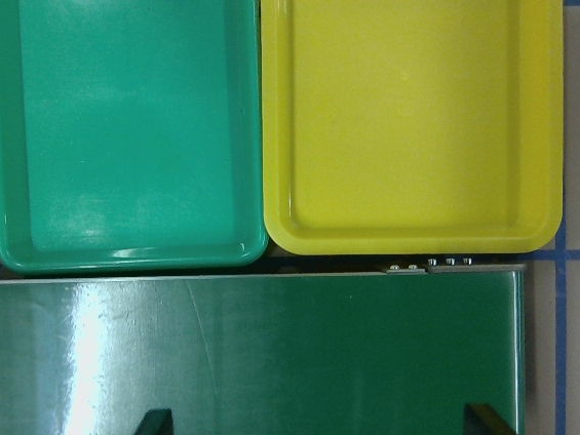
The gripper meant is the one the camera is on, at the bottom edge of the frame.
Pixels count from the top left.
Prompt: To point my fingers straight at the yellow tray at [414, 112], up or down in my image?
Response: Up

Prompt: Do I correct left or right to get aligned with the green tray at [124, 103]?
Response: Left

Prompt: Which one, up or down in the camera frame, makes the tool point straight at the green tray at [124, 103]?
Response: Up

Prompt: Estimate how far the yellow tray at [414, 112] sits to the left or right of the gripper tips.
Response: Right 11.3 cm

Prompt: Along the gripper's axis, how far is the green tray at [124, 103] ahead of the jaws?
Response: 31.5 cm

